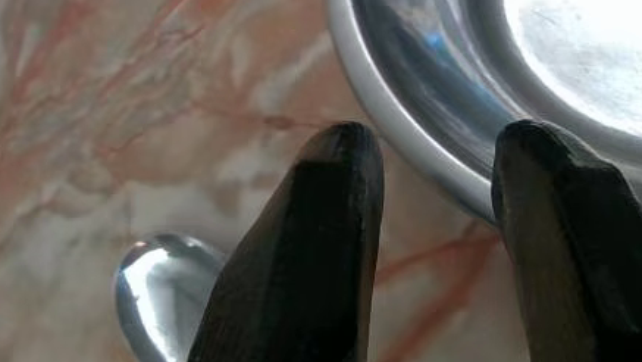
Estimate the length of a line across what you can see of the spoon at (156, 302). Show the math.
Real size ≈ 3.6 cm
Endpoints: (137, 354), (182, 235)
Size in the image = √((182 − 137)² + (354 − 235)²) = 127 px
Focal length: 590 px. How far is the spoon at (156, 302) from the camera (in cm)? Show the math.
Distance = focal length × real size / size in the image = 590 × 3.6 / 127 = 16.7 cm
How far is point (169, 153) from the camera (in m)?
0.22
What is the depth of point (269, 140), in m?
0.20
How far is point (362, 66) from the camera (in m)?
0.15
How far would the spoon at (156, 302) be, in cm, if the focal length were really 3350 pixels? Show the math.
Distance = focal length × real size / size in the image = 3350 × 3.6 / 127 = 95.0 cm
